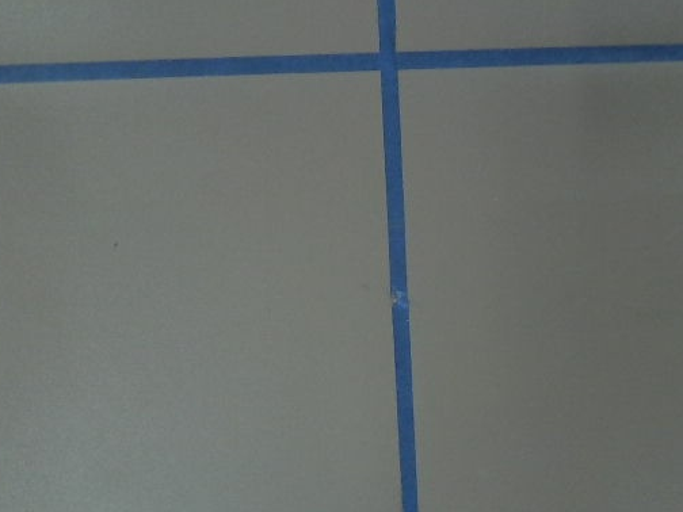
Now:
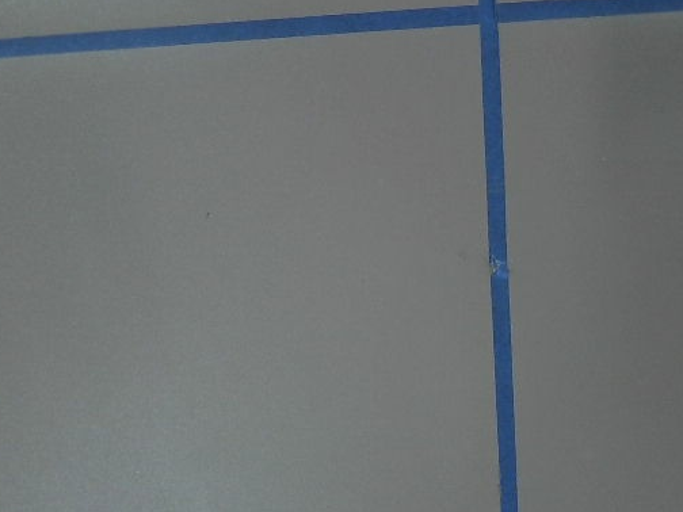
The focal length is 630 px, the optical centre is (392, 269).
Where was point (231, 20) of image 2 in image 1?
[139, 59]
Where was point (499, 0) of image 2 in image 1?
[399, 49]
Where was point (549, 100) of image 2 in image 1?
[445, 144]
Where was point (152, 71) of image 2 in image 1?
[60, 105]
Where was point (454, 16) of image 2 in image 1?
[356, 62]
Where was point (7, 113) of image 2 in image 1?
out of view
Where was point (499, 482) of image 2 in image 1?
[399, 499]
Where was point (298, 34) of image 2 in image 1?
[206, 74]
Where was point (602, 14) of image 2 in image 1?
[494, 64]
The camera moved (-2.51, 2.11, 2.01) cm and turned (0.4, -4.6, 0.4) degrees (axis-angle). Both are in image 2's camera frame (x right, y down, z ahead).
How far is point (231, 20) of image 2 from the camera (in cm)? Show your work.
Same point in image 1: (139, 59)
Lens distortion: small
With the camera's turn undone = (139, 59) rotated by (-0.4, 4.6, -0.4) degrees = (195, 71)
Shift in y = 71 - 20 = 51 px
Pixels from centre = 71 - 269 = -198 px
Depth = (focal length · move down - pixels from centre · move ahead) / shift = (630 · 2.11 - (-198) · 2.01) / 51 = (1329.3 - (-397.98)) / 51 = 1727.28 / 51 = 33.9 cm
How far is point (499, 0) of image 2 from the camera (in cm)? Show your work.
Same point in image 1: (399, 49)
Lens distortion: small
With the camera's turn undone = (399, 49) rotated by (-0.4, 4.6, -0.4) degrees = (448, 53)
Shift in y = 53 - 0 = 53 px
Pixels from centre = 53 - 269 = -216 px
Depth = (focal length · move down - pixels from centre · move ahead) / shift = (630 · 2.11 - (-216) · 2.01) / 53 = (1329.3 - (-434.16)) / 53 = 1763.46 / 53 = 33.3 cm
